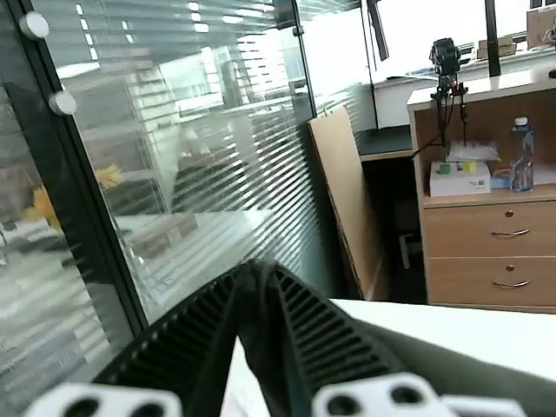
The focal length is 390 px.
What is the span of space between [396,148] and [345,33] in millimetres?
692

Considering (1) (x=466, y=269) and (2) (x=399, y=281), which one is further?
(2) (x=399, y=281)

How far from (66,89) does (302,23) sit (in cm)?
122.9

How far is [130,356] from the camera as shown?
8.5 centimetres

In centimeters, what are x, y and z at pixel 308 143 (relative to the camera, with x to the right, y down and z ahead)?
(12.5, -26.0, 157.8)

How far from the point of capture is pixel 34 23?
54.4cm

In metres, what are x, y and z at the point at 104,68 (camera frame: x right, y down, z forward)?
(-0.306, -0.248, 0.697)

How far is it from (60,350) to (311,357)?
628 millimetres

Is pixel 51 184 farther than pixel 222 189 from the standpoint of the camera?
No

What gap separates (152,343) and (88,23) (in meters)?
0.742

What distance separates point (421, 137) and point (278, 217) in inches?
33.84

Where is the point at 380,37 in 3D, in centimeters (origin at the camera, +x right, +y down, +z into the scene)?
(60.0, -100.2, 231.3)

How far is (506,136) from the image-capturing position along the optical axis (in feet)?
5.425

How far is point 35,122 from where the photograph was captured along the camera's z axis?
56.4 centimetres

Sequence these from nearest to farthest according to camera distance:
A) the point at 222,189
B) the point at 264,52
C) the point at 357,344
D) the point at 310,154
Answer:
the point at 357,344, the point at 222,189, the point at 264,52, the point at 310,154

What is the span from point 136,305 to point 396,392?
2.301 ft

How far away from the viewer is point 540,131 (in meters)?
1.591

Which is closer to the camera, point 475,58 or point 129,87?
point 129,87

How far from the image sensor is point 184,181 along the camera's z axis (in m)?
0.878

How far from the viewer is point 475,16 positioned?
2.281m

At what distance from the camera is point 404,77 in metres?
2.532

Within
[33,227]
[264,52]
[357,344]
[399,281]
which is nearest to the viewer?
[357,344]

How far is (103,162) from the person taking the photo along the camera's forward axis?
68.2cm
